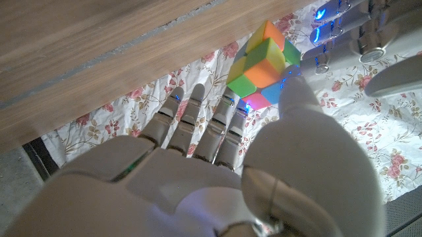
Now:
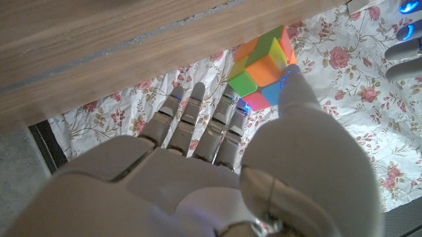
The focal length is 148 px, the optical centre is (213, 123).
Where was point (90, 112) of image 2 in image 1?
[83, 125]
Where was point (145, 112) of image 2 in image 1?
[139, 121]
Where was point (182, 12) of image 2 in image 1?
[162, 17]
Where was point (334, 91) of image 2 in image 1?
[331, 83]
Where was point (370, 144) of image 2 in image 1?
[372, 133]
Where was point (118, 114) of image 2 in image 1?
[112, 125]
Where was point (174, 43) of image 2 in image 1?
[160, 48]
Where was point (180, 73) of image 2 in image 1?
[172, 77]
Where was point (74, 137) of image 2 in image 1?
[69, 152]
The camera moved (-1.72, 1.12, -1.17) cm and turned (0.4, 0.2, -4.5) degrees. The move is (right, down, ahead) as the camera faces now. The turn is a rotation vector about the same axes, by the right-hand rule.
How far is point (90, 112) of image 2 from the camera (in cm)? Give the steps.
Same point in image 1: (83, 125)
Lens distortion: small
Without the rotation = (83, 125) rotated by (-0.4, -0.2, 4.5) degrees = (82, 116)
Disparity in x = 82 - 90 = -8 px, too small to triangulate
Depth ≈ 52.8 cm
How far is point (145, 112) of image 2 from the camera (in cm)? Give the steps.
Same point in image 1: (139, 121)
Lens distortion: small
Without the rotation = (139, 121) rotated by (-0.4, -0.2, 4.5) degrees = (139, 116)
Disparity in x = 139 - 145 = -6 px, too small to triangulate
Depth ≈ 54.1 cm
